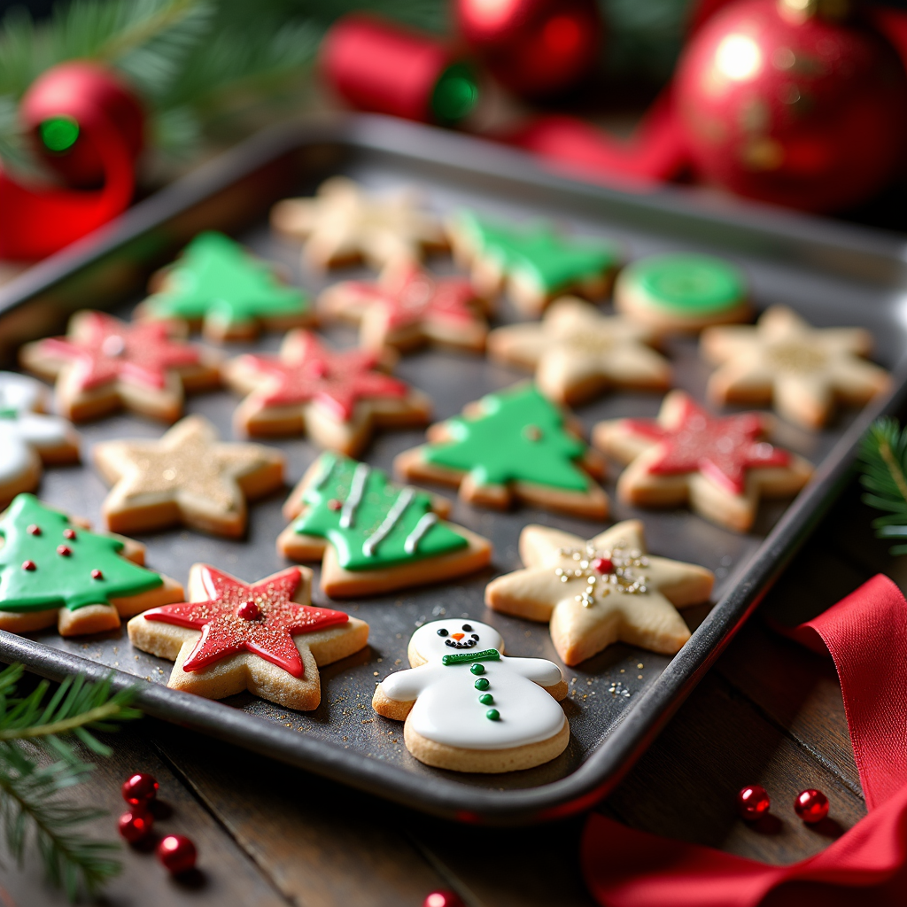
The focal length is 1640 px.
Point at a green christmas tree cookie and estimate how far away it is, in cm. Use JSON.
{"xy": [511, 456], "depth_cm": 58.4}
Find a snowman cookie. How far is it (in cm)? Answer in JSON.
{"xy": [476, 701], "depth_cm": 47.3}
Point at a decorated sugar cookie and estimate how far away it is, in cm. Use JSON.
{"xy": [250, 637], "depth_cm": 49.4}
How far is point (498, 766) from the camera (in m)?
0.465
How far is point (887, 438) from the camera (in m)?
0.537
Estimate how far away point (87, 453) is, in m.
0.592
